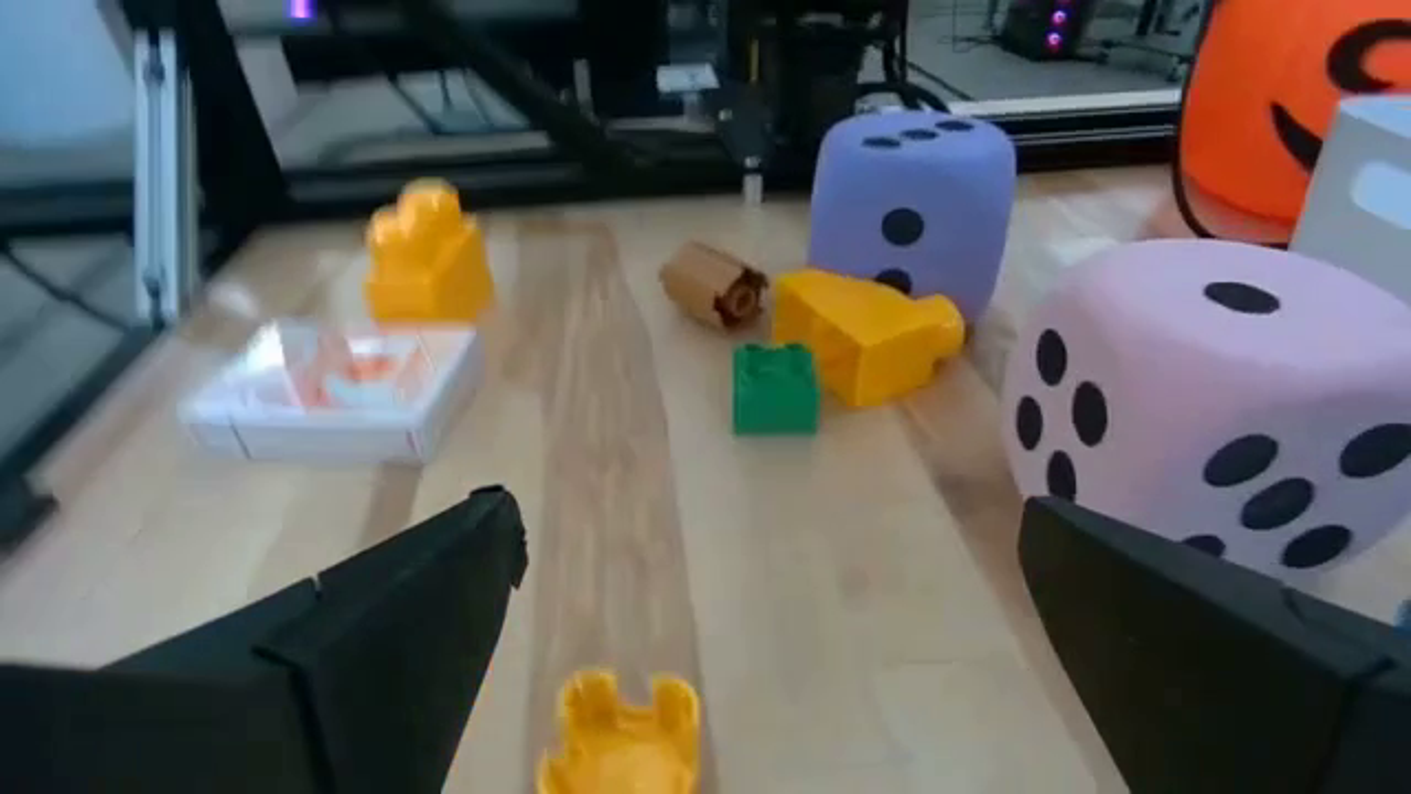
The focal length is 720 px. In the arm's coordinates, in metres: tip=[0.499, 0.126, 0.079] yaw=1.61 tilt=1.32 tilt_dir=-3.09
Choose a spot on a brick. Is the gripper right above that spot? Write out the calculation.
Brick: pixel (622, 728)
Spot straight below the gripper: below the image
Error right in the image ≈ -0.033 m
Error up in the image ≈ 0.016 m
Image right, in the arm's axes = (cos(yaw), sin(yaw)) = (cos(1.61), sin(1.61)) = (-0.039, 0.999)
Image up, in the arm's axes = (-sin(yaw), cos(yaw)) = (-0.999, -0.039)
Move = error right · image right + error up · image up = -0.033 · (-0.039, 0.999) + 0.016 · (-0.999, -0.039) = (-0.015, -0.034) m
New position = tip + move = (0.499, 0.126) + (-0.015, -0.034) = (0.484, 0.092) m
Distance to move = √((-0.015)² + (-0.034)²) = 0.037 m
Lined up (within 0.02 m)? 0.037 ≥ 0.02, so no
